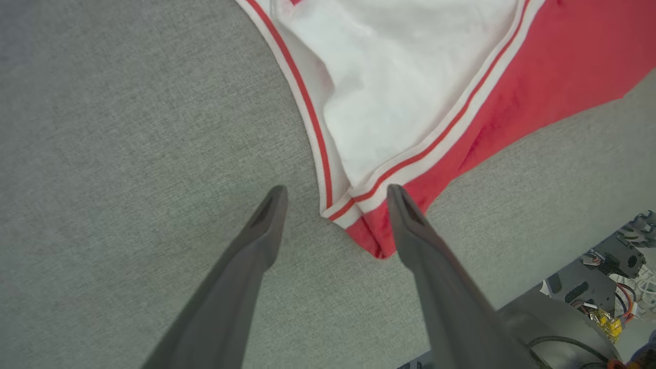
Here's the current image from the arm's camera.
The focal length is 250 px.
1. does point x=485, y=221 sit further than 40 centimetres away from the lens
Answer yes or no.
No.
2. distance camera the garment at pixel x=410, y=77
13.6 centimetres.
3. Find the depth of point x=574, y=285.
44.7 centimetres.
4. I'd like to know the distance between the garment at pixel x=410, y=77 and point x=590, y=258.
58.7 centimetres.
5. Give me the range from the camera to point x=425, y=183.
14.5 centimetres.
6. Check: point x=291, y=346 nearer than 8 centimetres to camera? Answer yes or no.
No.
